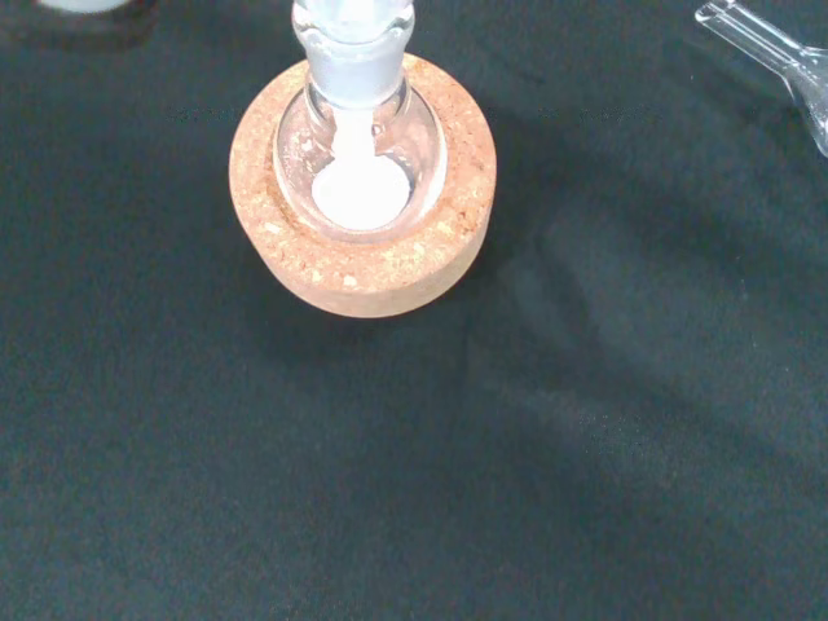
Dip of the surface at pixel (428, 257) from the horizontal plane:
8 deg
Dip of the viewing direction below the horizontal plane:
74 deg
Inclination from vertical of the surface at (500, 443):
90 deg
